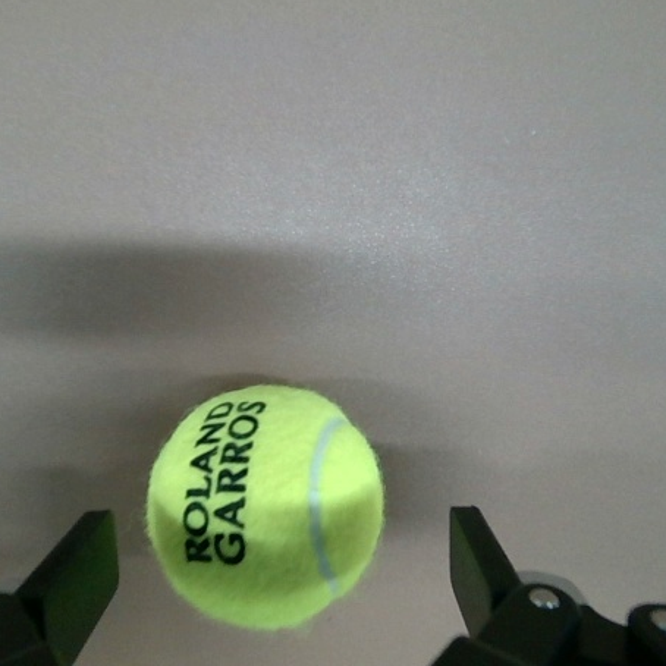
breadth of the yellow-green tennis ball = 6.3 centimeters.
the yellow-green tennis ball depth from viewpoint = 13.7 centimeters.
